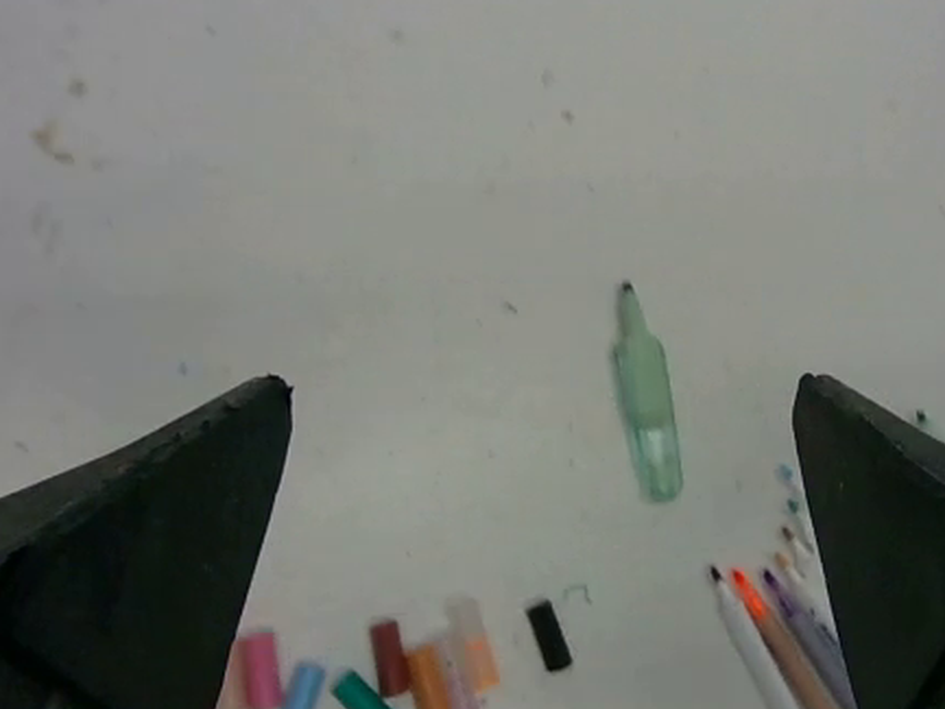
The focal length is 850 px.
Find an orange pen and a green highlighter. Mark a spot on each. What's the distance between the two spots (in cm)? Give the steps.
Orange pen: pixel (797, 673), depth: about 43.9 cm
Green highlighter: pixel (638, 356), depth: about 45.9 cm
Difference across the image: about 18.2 cm
Depth difference = 45.9 - 43.9 = 2.0 cm
Total distance = sqrt(difference across the image^2 + depth difference^2) = sqrt(18.2^2 + 2.0^2) = 18.3 cm
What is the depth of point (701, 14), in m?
0.568
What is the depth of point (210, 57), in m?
0.443
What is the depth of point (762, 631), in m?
0.441
